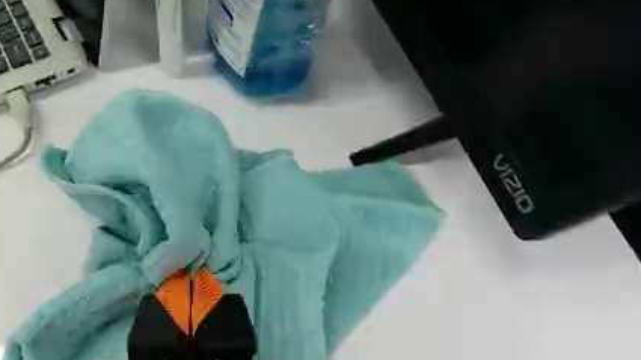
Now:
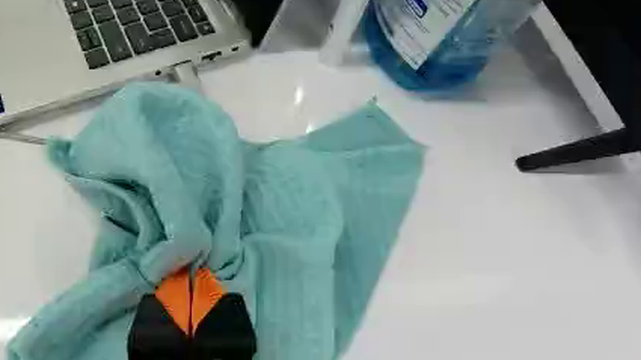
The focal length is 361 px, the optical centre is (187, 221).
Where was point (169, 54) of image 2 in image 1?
[1, 83]
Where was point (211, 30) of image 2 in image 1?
[46, 54]
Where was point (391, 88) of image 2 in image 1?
[234, 95]
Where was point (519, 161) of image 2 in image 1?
[352, 157]
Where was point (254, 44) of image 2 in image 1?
[91, 64]
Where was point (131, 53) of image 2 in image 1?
out of view
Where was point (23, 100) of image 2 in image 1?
out of view
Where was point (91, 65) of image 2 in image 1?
out of view
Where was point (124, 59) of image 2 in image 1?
out of view
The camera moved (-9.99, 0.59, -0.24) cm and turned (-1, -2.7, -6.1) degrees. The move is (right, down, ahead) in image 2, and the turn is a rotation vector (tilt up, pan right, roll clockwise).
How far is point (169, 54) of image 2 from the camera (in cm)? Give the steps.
Match in image 1: (1, 83)
Lens distortion: small
With the camera's turn undone = (1, 83) rotated by (1, 2.7, 6.1) degrees = (36, 61)
Parallax in x = 36 - 169 = -133 px
Pixels from centre = 36 - 187 = -151 px
Depth = (focal length * move right - pixels from centre * move ahead) / parallax = (361 * (-9.99) - (-151) * (-0.24)) / (-133) = (-3606.39 - 36.24) / (-133) = -3642.63 / (-133) = 27.4 cm
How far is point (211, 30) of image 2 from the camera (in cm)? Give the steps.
Match in image 1: (46, 54)
Lens distortion: small
With the camera's turn undone = (46, 54) rotated by (1, 2.7, 6.1) degrees = (83, 36)
Parallax in x = 83 - 211 = -128 px
Pixels from centre = 83 - 187 = -104 px
Depth = (focal length * move right - pixels from centre * move ahead) / parallax = (361 * (-9.99) - (-104) * (-0.24)) / (-128) = (-3606.39 - 24.96) / (-128) = -3631.35 / (-128) = 28.4 cm
